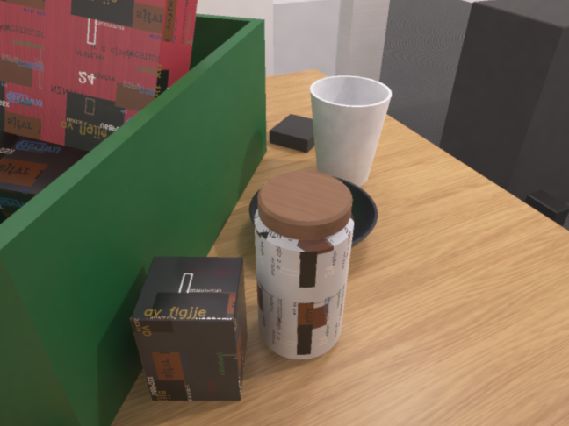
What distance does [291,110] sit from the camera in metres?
0.710

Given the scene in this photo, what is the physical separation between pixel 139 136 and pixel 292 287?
0.137 metres

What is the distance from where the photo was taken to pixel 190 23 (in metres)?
0.381

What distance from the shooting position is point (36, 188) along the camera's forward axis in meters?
0.398

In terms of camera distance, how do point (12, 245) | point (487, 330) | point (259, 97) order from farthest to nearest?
point (259, 97) > point (487, 330) > point (12, 245)

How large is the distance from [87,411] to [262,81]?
38.7 centimetres

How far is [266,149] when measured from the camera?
602 mm

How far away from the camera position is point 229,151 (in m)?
0.456

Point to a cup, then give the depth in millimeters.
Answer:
(348,124), 473 millimeters

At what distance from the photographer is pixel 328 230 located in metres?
0.275

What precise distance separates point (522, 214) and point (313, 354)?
1.012 ft

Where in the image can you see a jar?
[302,261]

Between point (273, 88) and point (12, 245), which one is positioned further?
point (273, 88)

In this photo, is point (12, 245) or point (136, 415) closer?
point (12, 245)

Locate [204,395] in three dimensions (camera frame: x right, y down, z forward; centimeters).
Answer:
(-5.5, 12.5, 31.8)

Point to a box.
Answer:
(293, 133)

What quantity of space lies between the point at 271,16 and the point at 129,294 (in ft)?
2.813

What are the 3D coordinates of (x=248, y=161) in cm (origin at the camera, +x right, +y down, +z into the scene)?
(-4.2, -6.0, 52.6)

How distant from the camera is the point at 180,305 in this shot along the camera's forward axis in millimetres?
280

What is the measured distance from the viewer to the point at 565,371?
34.0cm
